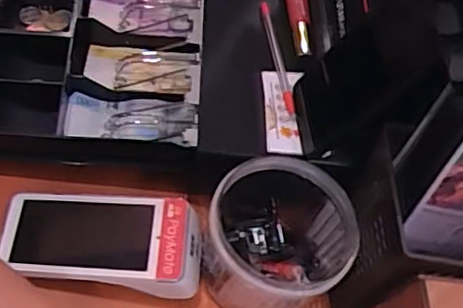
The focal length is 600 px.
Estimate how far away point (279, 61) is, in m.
0.562
